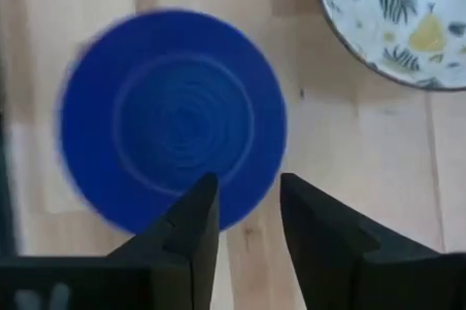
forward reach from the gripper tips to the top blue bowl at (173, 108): 109 mm.
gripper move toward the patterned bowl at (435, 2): 115 mm right / 55 mm up / 109 mm forward.
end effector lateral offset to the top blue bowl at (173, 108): 39 mm left.
